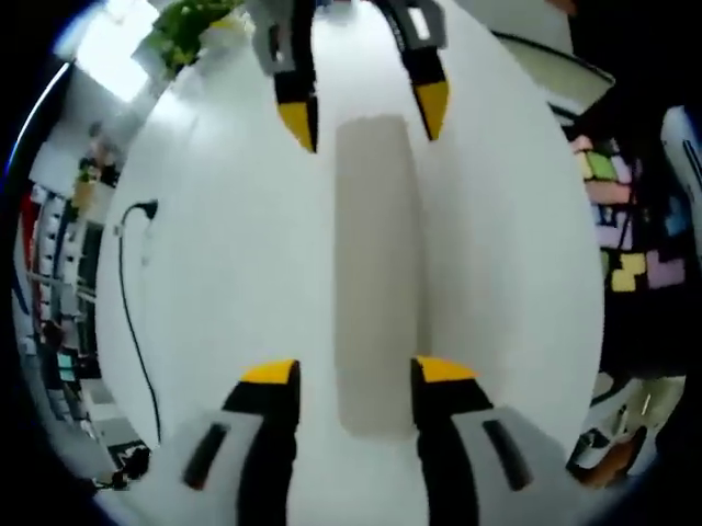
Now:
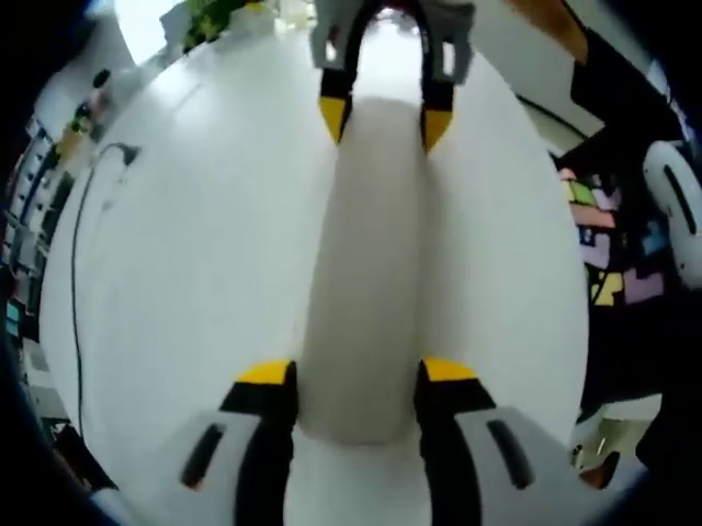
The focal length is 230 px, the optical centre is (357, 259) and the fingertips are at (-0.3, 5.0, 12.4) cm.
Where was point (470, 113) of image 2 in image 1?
[464, 81]
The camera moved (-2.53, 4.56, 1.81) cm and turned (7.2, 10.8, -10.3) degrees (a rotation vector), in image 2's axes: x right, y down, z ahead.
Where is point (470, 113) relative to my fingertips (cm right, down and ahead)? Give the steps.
In image 1: (464, 81)
Lens distortion: too large to triangulate
Depth by eye ≈ 19.9 cm
Right of the camera ≈ 12.8 cm
Down from the camera ≈ -16.7 cm
Offset = (right, down, depth) - fingertips = (12.8, -16.7, 19.9) - (-0.3, 5.0, 12.4) = (13.1, -21.7, 7.5) cm
Between the fingers? no
